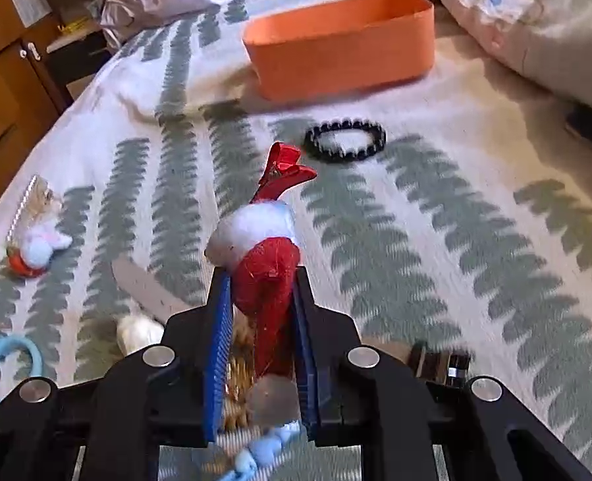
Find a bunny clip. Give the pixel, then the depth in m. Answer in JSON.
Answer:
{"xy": [37, 250], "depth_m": 0.307}

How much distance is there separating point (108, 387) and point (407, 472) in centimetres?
5.3

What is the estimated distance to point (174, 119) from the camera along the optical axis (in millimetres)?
451

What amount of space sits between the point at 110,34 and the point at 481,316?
115.2 centimetres

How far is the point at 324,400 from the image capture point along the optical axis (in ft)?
0.239

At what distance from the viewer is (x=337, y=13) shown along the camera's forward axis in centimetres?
44.3

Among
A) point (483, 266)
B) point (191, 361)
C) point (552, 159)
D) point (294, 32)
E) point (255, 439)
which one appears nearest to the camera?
point (191, 361)

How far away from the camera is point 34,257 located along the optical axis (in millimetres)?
305

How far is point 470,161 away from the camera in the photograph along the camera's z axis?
27.2cm

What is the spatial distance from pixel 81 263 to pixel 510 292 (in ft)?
1.076

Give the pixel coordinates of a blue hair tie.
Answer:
[8, 368]

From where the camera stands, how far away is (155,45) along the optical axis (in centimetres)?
74.0

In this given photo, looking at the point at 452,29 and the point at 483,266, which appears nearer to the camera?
the point at 483,266

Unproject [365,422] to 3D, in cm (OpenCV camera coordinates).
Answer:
(1.3, 3.4, 6.9)

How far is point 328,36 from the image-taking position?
0.333 metres

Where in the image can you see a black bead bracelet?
[347,141]

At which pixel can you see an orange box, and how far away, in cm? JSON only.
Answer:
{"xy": [340, 45], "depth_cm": 34.1}

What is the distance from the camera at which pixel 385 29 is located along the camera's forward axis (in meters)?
0.331

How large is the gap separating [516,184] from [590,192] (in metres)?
0.059

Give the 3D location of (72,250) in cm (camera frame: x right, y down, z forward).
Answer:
(-20.9, 1.5, 34.4)

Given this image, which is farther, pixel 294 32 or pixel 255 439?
pixel 294 32
